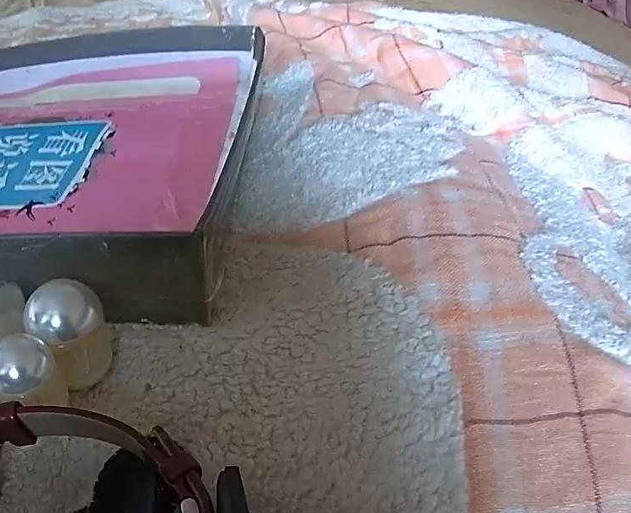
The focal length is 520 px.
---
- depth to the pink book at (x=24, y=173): 236 mm
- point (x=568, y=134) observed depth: 293 mm
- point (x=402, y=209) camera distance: 214 mm
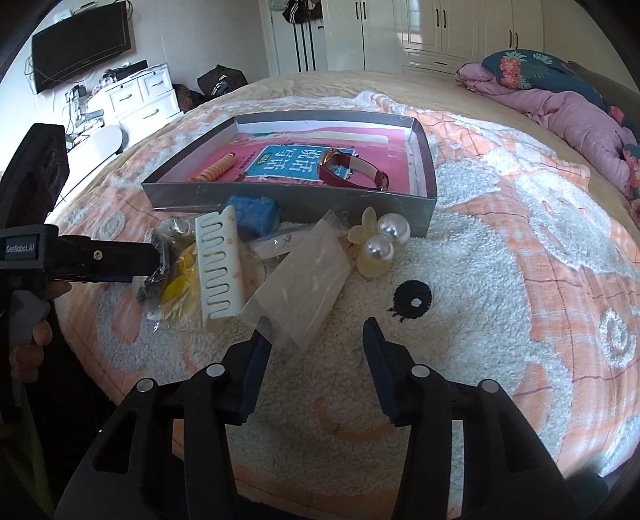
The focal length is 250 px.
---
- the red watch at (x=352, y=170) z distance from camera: 256 mm
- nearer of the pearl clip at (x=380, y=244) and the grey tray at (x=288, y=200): The pearl clip
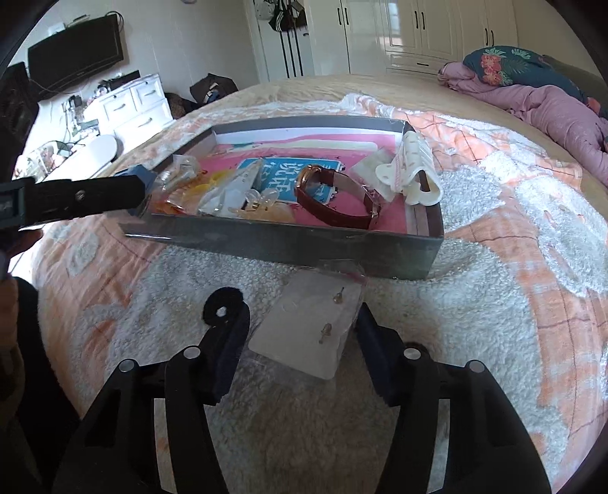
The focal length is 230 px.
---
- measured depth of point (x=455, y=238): 151 mm
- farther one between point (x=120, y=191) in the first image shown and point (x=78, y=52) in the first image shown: Point (x=78, y=52) in the first image shown
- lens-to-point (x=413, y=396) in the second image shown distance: 66 mm
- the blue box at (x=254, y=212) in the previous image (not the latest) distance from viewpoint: 183 mm
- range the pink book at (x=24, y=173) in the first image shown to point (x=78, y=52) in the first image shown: 134 mm
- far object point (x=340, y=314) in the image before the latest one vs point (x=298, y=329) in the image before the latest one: Point (x=340, y=314) in the image before the latest one
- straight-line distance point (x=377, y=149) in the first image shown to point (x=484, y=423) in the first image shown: 155 mm
